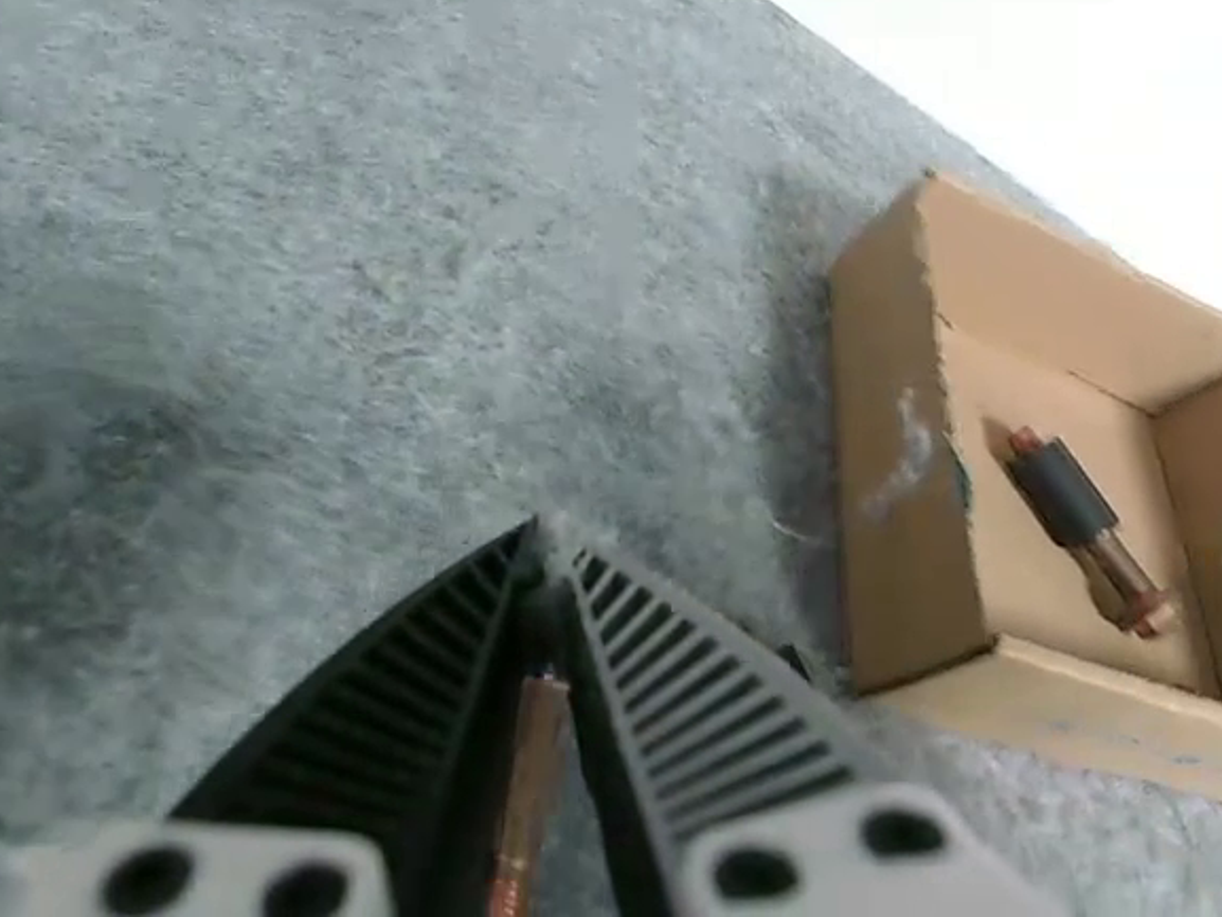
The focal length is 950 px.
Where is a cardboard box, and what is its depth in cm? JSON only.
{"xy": [890, 452], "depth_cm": 26.1}
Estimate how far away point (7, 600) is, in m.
0.175
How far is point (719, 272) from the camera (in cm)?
30.5
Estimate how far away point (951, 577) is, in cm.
22.6
